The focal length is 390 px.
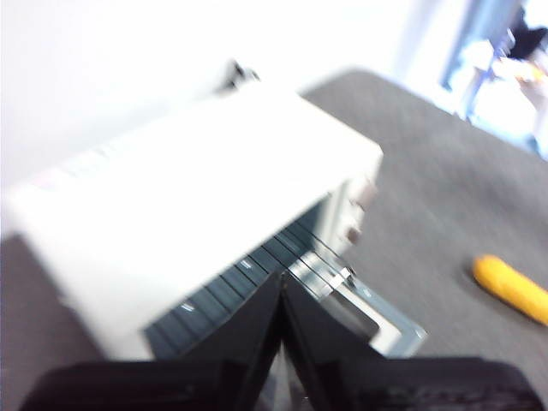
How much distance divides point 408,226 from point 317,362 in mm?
627

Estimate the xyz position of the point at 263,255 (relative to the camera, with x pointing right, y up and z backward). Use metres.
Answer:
(-0.024, -0.070, -0.546)

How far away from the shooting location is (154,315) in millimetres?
309

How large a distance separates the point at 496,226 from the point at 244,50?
1.815 ft

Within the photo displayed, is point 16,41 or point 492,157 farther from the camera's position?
point 492,157

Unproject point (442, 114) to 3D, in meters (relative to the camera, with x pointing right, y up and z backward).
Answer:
(0.375, 0.213, -0.906)

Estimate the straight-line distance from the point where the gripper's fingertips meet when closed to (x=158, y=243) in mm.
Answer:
256

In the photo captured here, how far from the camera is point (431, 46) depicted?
132.1cm

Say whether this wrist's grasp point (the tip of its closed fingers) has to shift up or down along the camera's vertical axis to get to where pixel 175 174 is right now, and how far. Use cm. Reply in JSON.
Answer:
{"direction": "up", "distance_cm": 6.4}

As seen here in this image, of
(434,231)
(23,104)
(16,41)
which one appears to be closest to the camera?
(16,41)

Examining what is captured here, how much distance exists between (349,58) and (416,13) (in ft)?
0.951

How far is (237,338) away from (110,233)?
1.010ft

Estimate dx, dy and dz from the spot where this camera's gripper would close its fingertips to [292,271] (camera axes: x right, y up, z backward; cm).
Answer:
(1.5, -6.0, -41.0)

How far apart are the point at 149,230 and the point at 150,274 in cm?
4.8

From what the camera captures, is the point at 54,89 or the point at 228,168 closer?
the point at 228,168

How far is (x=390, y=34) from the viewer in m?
1.081

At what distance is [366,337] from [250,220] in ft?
0.852

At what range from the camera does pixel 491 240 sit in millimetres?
657

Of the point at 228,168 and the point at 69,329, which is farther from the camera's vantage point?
the point at 69,329

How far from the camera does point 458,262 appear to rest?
62.0cm

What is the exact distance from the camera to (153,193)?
39.4cm

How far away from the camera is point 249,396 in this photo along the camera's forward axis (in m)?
0.076

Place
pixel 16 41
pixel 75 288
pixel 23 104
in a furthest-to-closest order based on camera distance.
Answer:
pixel 23 104
pixel 16 41
pixel 75 288

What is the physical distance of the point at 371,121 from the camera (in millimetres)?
869

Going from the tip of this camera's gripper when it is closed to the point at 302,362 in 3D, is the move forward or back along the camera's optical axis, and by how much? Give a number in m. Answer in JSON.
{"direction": "back", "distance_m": 0.040}

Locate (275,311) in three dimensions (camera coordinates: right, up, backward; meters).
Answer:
(-0.001, -0.028, -0.103)

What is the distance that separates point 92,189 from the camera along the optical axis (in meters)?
0.392
